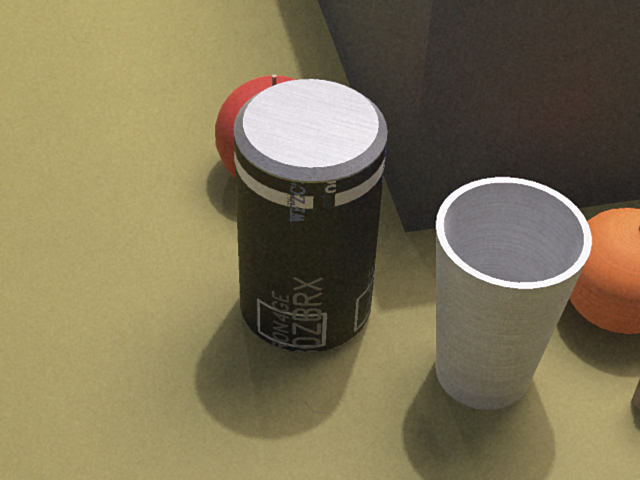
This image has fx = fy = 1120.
true distance the surface at [419, 180] to the surface at [494, 159]: 40 mm
closer to viewer the cup at [496, 313] vs the surface at [494, 159]: the cup at [496, 313]
camera-nearest of the surface at [231, 251] and the can at [308, 212]: the can at [308, 212]
straight-line distance the cup at [496, 313] to the can at [308, 212]: 89 mm
d(the surface at [475, 96], the surface at [284, 275]): 132 mm
est. distance the surface at [231, 251] to the surface at [547, 144]: 174 mm
